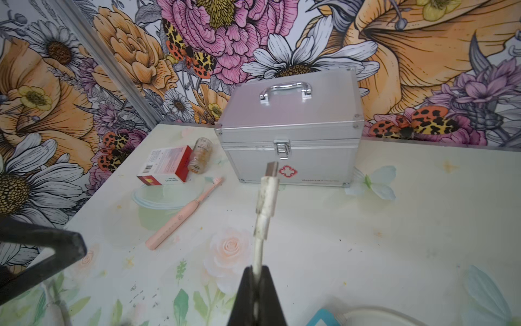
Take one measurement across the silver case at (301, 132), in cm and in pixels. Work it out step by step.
True size ≈ 24.9 cm
Edge pixels: (221, 143), (363, 124)
Size in pixels = √((363 - 221)² + (143 - 124)²) = 143 px
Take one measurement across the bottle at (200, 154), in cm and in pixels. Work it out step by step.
True size ≈ 10.2 cm
Edge pixels: (193, 172), (207, 138)
Size in pixels = √((207 - 193)² + (172 - 138)²) = 37 px
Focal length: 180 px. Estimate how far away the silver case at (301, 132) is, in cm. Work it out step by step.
Distance from the camera = focal length × true size / size in pixels = 180 × 24.9 / 143 = 31.3 cm
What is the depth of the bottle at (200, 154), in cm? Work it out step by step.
Distance from the camera = focal length × true size / size in pixels = 180 × 10.2 / 37 = 49.6 cm
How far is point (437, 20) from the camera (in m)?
0.280
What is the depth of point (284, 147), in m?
0.331
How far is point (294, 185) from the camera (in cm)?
42.2
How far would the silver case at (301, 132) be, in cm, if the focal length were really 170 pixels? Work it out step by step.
Distance from the camera = focal length × true size / size in pixels = 170 × 24.9 / 143 = 29.6 cm
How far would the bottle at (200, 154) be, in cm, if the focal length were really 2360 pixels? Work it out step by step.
Distance from the camera = focal length × true size / size in pixels = 2360 × 10.2 / 37 = 650.6 cm
